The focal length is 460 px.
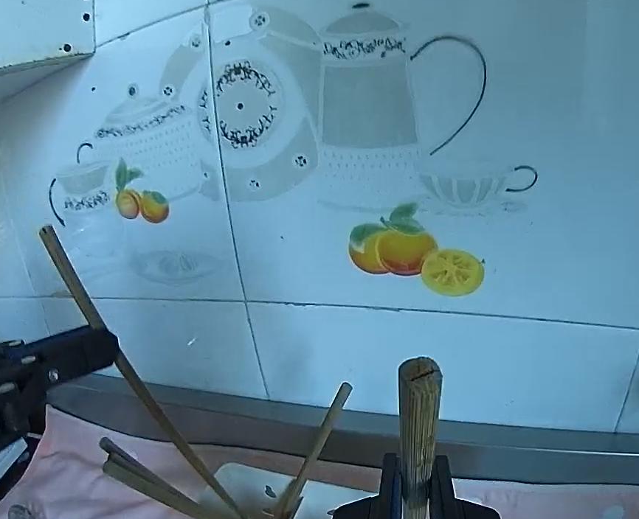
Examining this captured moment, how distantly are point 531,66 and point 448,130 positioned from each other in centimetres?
7.0

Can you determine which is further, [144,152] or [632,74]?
[144,152]

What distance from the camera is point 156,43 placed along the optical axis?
32.7cm

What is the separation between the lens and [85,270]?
0.45 metres

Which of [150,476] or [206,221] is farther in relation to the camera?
[206,221]

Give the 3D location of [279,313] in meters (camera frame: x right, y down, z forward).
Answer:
(-0.035, 0.045, 0.386)

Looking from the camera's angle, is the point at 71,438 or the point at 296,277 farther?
the point at 71,438

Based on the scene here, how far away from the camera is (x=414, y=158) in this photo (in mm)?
298

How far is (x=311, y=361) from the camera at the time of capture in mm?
395

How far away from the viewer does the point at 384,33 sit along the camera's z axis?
272 mm

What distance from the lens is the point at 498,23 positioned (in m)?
0.24

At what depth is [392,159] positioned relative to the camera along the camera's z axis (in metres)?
0.30

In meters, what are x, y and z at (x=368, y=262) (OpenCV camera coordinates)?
(0.036, 0.002, 0.339)

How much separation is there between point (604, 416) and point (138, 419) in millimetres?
494

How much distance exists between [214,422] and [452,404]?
0.786 feet

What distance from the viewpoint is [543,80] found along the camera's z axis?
247 mm

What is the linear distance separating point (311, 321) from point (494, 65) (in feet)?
0.80

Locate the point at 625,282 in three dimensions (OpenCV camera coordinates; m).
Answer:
(0.215, 0.008, 0.271)

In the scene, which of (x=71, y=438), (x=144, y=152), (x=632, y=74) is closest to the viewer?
(x=632, y=74)

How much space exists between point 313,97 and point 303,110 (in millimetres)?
12

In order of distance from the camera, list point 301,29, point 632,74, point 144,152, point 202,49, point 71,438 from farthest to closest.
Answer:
1. point 71,438
2. point 144,152
3. point 202,49
4. point 301,29
5. point 632,74

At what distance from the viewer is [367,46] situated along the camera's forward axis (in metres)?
0.28

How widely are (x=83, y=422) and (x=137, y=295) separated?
0.771ft
